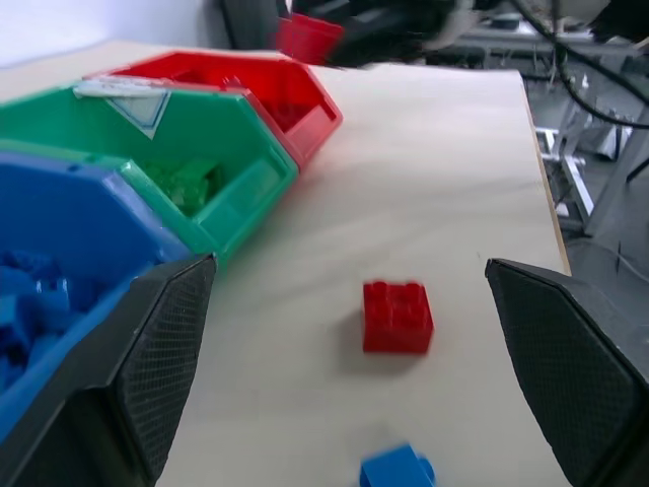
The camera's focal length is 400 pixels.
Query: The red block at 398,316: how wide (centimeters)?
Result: 3.2 cm
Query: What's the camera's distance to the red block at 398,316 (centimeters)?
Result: 19.3 cm
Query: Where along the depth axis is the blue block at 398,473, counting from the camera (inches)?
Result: 5.3 in
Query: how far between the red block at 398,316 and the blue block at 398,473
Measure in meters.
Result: 0.074 m
